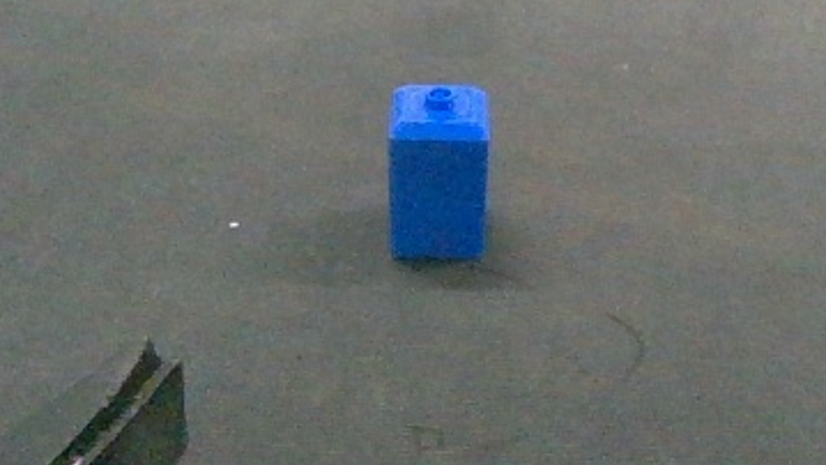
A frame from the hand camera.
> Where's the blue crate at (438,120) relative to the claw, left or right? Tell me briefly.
Left, I think.
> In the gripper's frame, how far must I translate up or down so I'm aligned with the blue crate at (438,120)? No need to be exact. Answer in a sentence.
Move 14 centimeters down.
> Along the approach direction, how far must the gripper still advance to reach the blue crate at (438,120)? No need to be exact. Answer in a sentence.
It's 29 centimeters.
